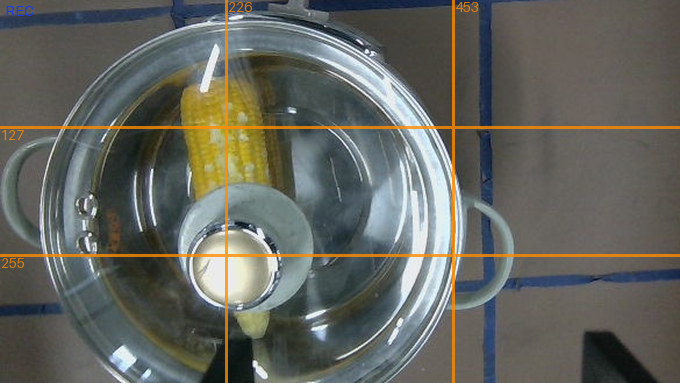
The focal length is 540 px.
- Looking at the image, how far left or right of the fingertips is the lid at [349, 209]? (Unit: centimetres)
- 3.1 cm to the left
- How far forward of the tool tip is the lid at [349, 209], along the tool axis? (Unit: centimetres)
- 24.2 cm
